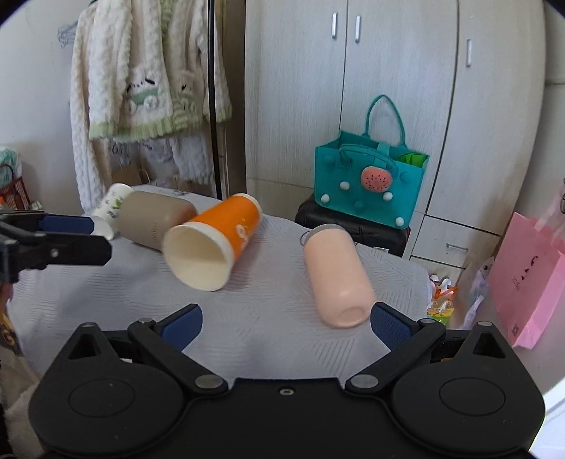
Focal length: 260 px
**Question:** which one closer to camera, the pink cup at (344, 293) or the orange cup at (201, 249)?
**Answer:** the pink cup

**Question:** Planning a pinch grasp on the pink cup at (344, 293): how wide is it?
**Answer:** 5.4 centimetres

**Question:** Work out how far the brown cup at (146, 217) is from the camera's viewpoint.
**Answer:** 29.4 centimetres

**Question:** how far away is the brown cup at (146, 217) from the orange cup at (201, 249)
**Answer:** 9.5 centimetres

